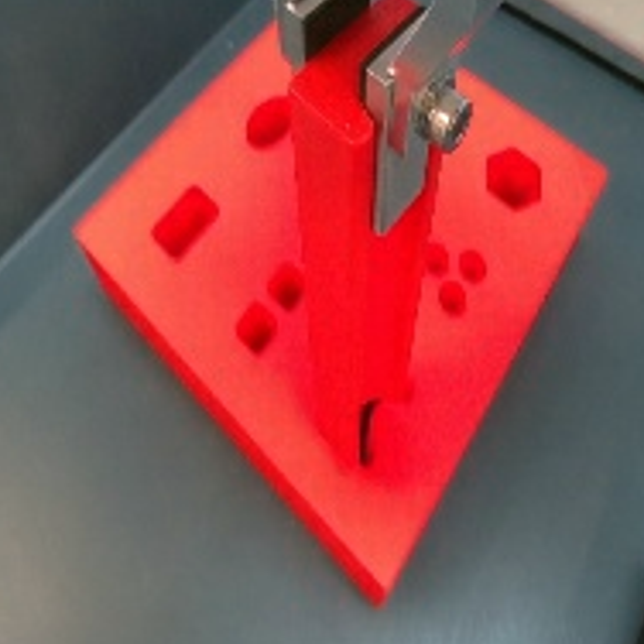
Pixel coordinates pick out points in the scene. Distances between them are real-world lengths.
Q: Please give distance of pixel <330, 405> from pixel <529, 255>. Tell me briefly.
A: I get 14.3 centimeters.
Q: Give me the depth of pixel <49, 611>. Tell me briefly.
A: 28.4 centimeters, roughly.
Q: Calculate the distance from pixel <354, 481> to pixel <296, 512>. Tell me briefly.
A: It comes to 5.7 centimeters.
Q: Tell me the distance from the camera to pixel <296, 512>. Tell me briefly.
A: It's about 29.7 centimeters away.
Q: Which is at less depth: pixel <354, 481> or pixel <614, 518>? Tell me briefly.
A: Pixel <354, 481> is nearer.
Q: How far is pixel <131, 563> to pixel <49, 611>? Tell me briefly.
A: Best guess: 4.4 centimeters.
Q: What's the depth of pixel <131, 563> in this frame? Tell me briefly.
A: It's 29.2 centimeters away.
